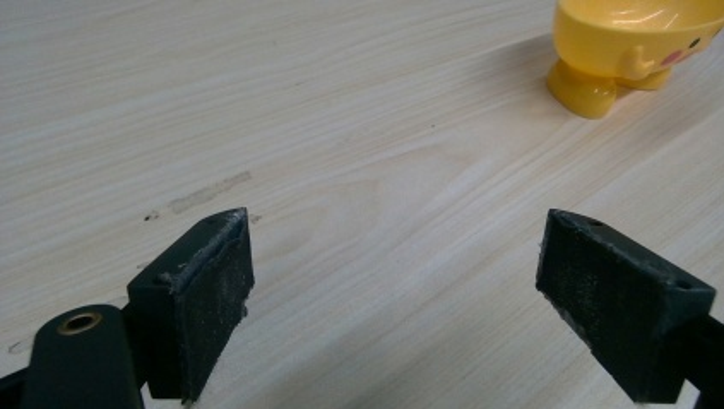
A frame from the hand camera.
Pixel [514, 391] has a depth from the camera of 5 inches.
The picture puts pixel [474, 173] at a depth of 8 inches.
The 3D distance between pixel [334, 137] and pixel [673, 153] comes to 8 inches.
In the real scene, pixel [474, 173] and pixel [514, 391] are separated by 4 inches, point to point.
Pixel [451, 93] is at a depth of 9 inches.
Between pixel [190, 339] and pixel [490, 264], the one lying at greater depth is pixel [490, 264].
